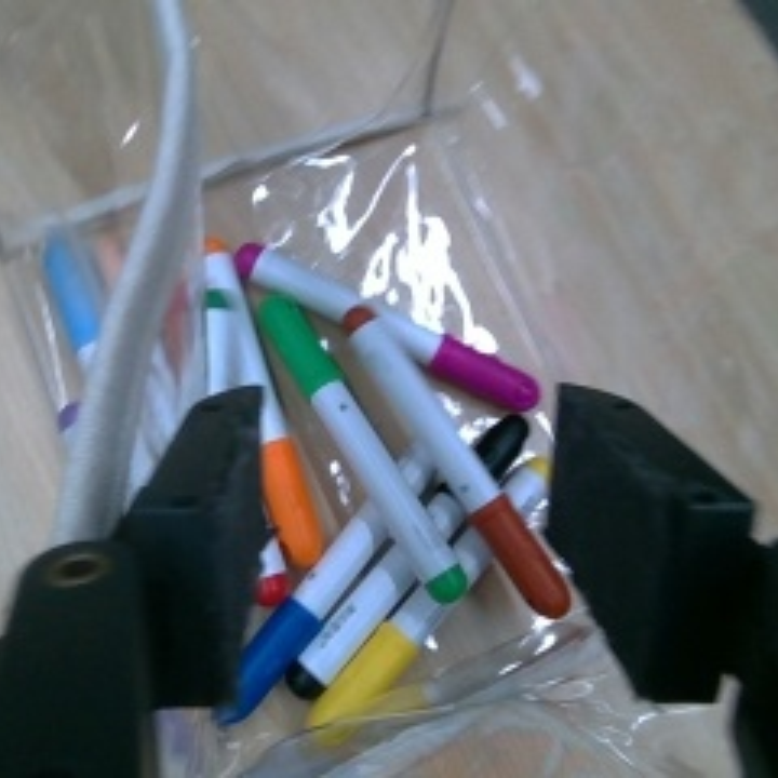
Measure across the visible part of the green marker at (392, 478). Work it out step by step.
True span: about 13.3 cm
Edge pixels: (278, 295), (463, 592)
Span in the image = sqrt((463 - 278)^2 + (592 - 295)^2) = 350 px
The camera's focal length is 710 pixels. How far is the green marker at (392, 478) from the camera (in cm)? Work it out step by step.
Distance = focal length * true span / span in the image = 710 * 13.3 / 350 = 27.0 cm
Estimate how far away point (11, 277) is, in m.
0.28
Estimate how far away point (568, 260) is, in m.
0.32
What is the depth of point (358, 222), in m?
0.31
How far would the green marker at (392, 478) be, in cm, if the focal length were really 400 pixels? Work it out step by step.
Distance = focal length * true span / span in the image = 400 * 13.3 / 350 = 15.2 cm
